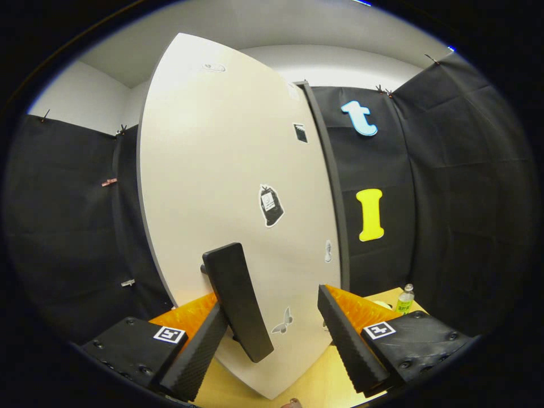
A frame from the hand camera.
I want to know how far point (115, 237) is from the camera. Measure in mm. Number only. 717
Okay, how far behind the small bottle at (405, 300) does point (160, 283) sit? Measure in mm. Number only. 368
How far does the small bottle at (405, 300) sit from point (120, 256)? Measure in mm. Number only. 1300
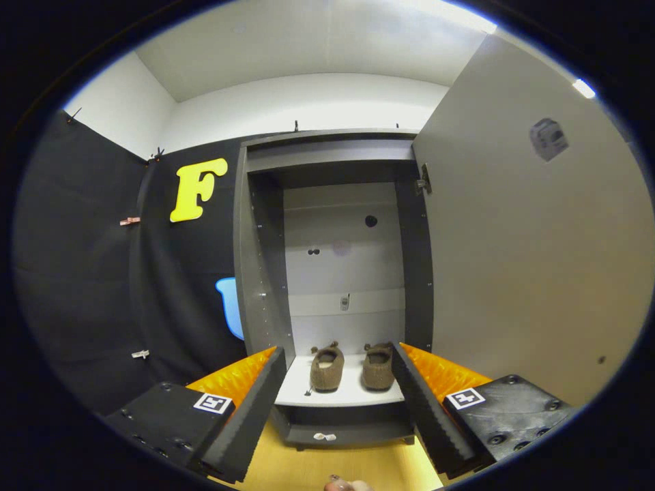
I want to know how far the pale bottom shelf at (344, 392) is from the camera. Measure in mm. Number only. 372
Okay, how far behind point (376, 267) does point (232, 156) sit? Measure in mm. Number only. 172
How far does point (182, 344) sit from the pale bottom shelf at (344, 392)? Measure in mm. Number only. 681
